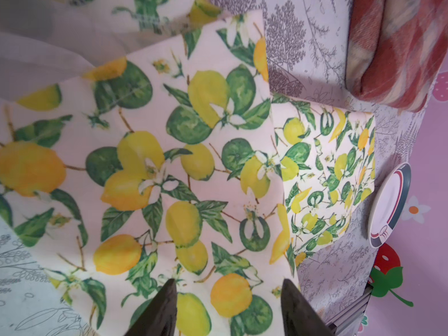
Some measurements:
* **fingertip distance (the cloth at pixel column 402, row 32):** 0.284 m.
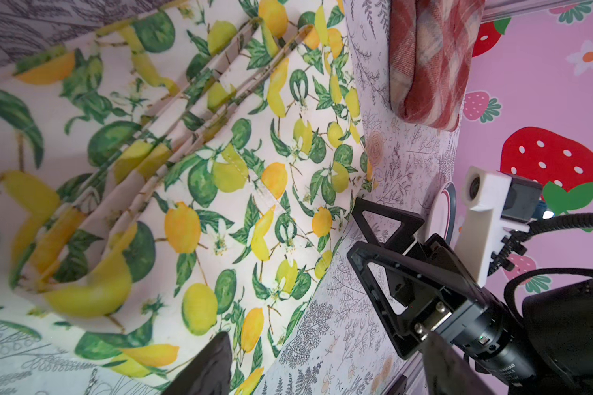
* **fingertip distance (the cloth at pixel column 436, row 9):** 0.332 m.
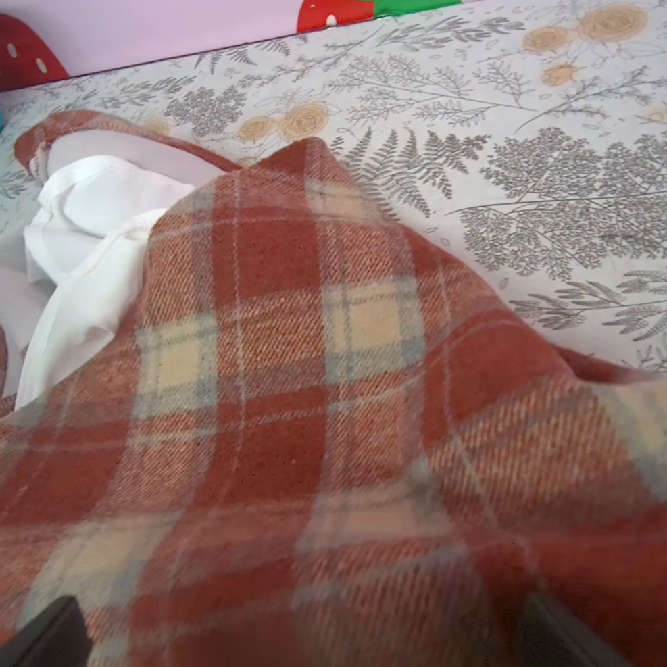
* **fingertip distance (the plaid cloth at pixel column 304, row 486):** 0.086 m.
